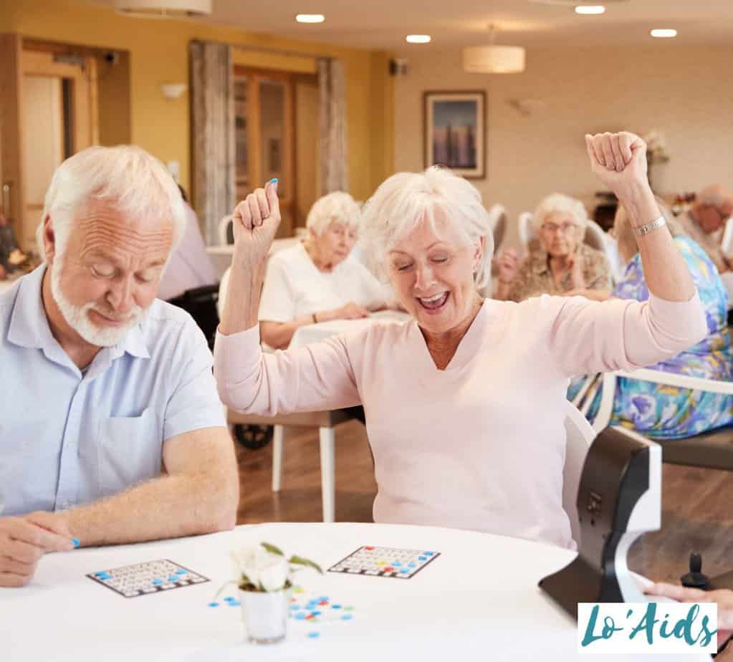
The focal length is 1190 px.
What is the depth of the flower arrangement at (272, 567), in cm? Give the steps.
Opposite edges: (234, 569), (323, 570)
Actual span ≈ 10.6 cm
Apparent span = √((323 - 234)² + (570 - 569)²) = 89 px
Distance = focal length × actual span / apparent span = 1190 × 10.6 / 89 = 141.7 cm
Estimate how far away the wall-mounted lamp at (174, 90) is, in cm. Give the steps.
Opposite edges: (161, 91), (187, 91)
Actual span ≈ 23.1 cm
Apparent span = 187 - 161 = 26 px
Distance = focal length × actual span / apparent span = 1190 × 23.1 / 26 = 1057.3 cm
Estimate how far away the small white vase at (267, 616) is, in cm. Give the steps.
Opposite edges: (264, 592), (264, 643)
Actual span ≈ 6.2 cm
Apparent span = 643 - 592 = 51 px
Distance = focal length × actual span / apparent span = 1190 × 6.2 / 51 = 144.7 cm
